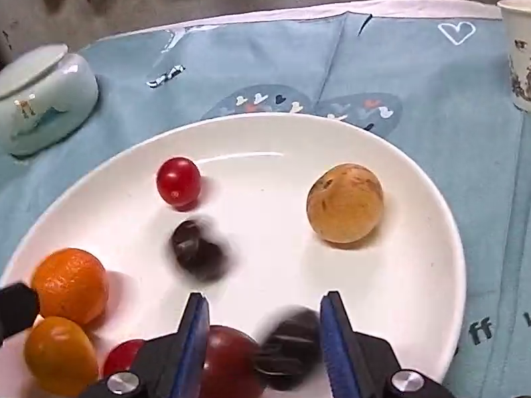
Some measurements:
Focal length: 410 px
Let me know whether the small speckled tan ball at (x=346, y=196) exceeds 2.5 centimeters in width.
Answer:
yep
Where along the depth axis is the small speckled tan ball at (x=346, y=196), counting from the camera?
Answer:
around 19.9 centimeters
